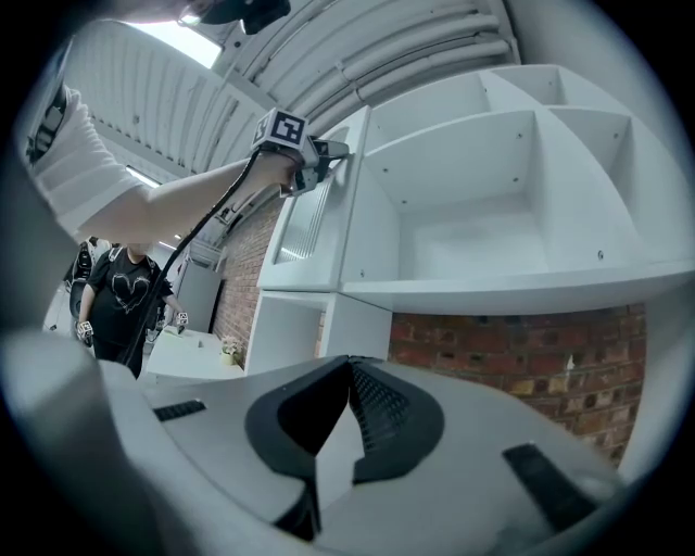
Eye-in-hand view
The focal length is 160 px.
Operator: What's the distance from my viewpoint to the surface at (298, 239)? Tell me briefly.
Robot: The surface at (298, 239) lies at roughly 38.6 cm from the camera.
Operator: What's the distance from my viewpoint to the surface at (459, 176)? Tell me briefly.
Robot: The surface at (459, 176) lies at roughly 32.2 cm from the camera.
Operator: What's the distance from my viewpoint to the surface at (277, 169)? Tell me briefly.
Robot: The surface at (277, 169) lies at roughly 25.6 cm from the camera.
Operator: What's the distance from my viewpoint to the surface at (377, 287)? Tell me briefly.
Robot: The surface at (377, 287) lies at roughly 21.9 cm from the camera.
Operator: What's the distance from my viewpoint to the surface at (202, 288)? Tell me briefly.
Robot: The surface at (202, 288) lies at roughly 171.4 cm from the camera.
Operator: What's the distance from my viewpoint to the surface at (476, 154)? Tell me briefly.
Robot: The surface at (476, 154) lies at roughly 25.4 cm from the camera.
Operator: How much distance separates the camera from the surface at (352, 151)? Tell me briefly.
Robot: The surface at (352, 151) appears at a camera distance of 33.8 cm.
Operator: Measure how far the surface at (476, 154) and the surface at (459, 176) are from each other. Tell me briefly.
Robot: The distance separating the surface at (476, 154) and the surface at (459, 176) is roughly 7.1 cm.
